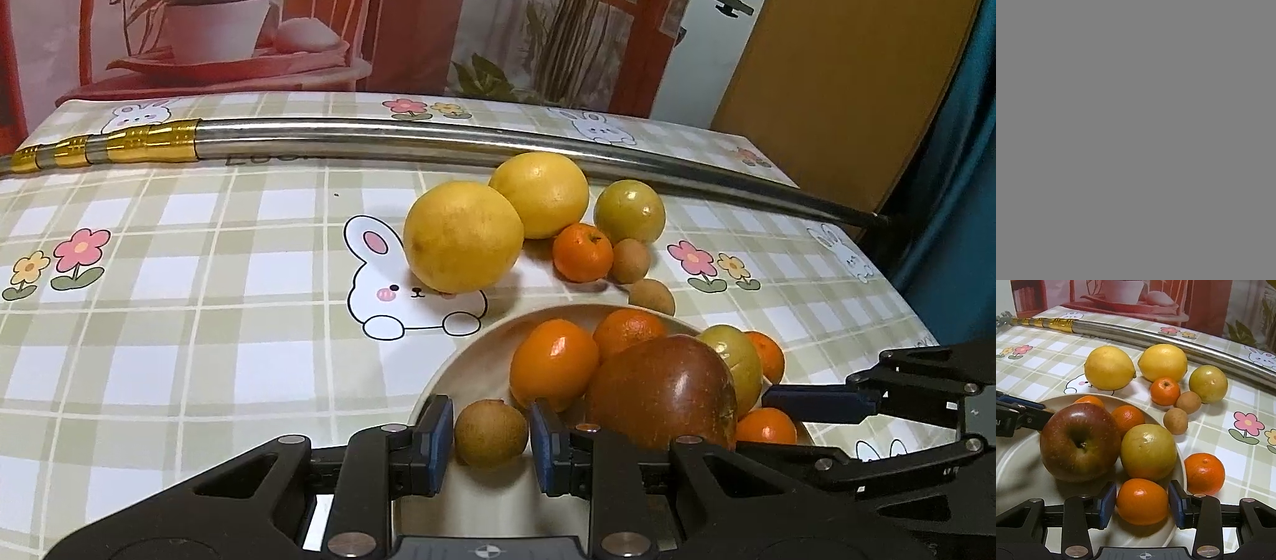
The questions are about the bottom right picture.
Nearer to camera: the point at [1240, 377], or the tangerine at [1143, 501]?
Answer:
the tangerine at [1143, 501]
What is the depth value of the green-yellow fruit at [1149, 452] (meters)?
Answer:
0.167 meters
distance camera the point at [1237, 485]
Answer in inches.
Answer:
7.8 inches
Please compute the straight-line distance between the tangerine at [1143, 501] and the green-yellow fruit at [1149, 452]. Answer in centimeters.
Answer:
4.8 centimeters
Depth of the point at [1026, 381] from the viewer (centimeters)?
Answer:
32.3 centimeters
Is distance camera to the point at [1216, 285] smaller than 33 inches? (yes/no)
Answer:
yes
